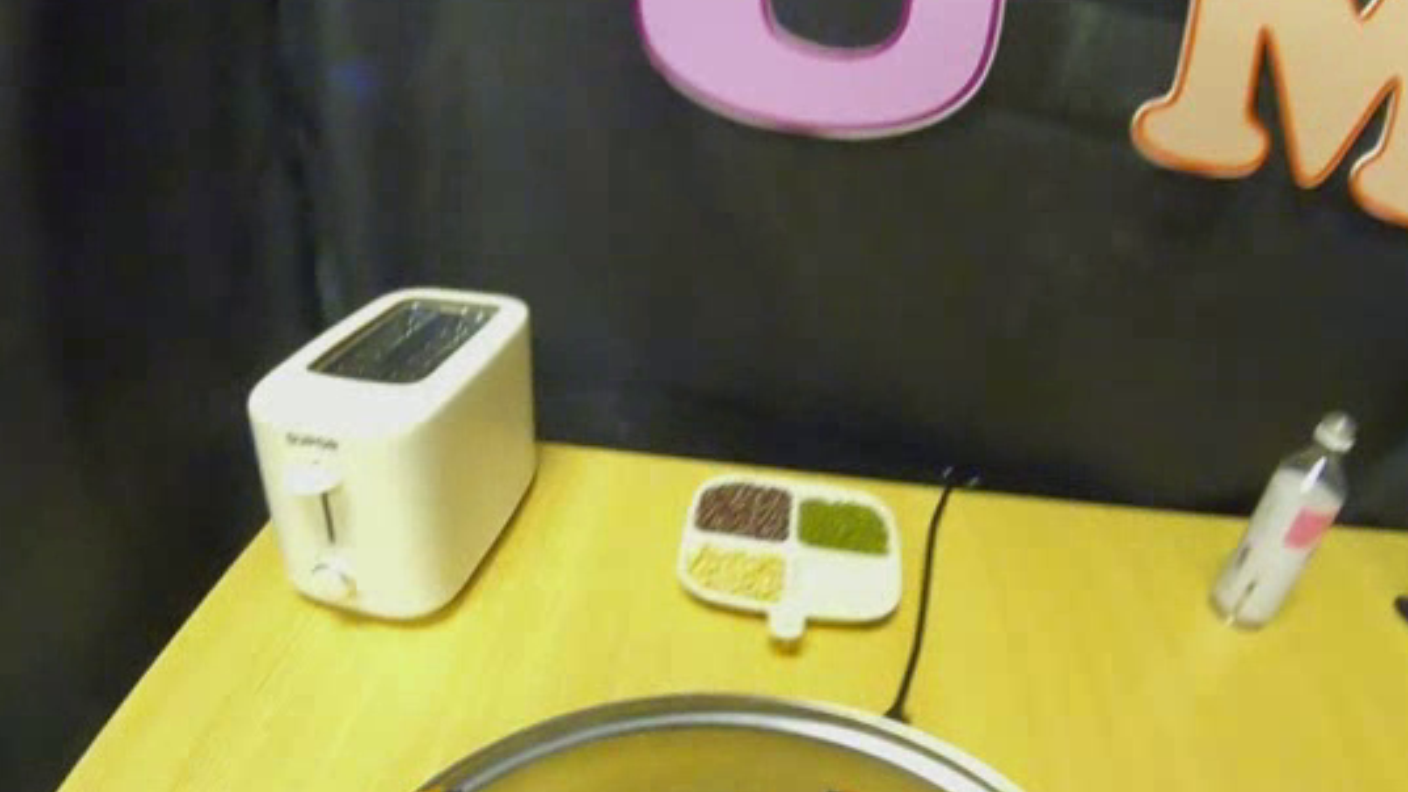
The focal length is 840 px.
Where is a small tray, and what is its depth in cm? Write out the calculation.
Location: (795, 544)
Edges: (677, 557), (900, 557)
Apparent size = 900 - 677 = 223 px
Actual size: about 16.0 cm
Distance = focal length * actual size / apparent size = 840 * 16.0 / 223 = 60.3 cm
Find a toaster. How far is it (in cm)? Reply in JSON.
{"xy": [389, 413], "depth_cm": 44.2}
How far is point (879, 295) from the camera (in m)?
0.602
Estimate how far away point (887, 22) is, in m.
0.488
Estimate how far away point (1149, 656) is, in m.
0.508
